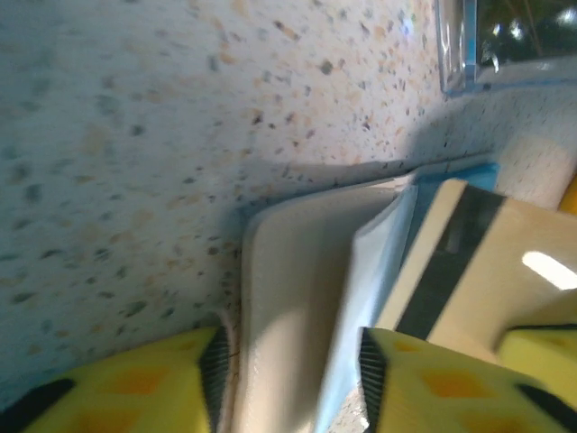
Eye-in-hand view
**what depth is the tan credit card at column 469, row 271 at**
11.8 cm.

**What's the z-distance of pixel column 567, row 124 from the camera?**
25.3 cm.

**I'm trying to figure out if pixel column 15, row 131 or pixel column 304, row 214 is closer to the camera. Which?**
Pixel column 15, row 131.

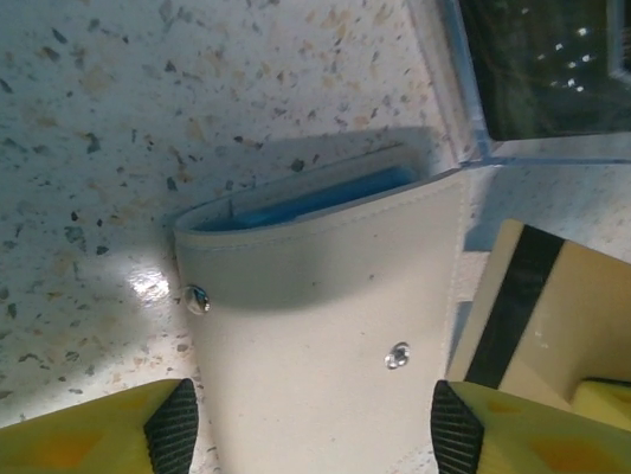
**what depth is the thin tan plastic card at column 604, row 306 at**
13.7 cm.

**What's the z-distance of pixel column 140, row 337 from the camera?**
10.3 cm.

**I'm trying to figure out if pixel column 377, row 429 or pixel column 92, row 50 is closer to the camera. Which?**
Pixel column 92, row 50.

